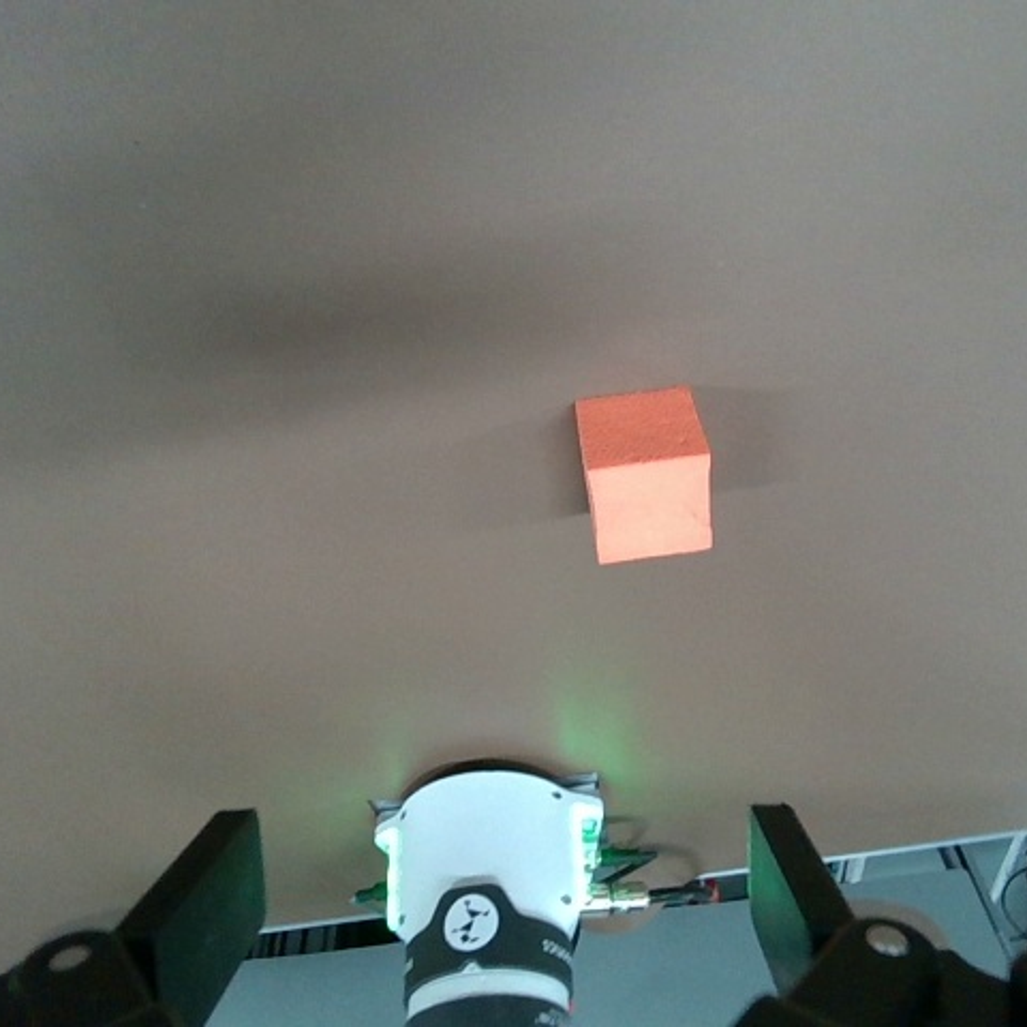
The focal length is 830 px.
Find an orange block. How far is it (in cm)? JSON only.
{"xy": [645, 448], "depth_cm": 40.1}
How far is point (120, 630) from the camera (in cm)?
52.3
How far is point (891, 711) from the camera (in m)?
0.63
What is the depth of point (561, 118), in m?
0.34
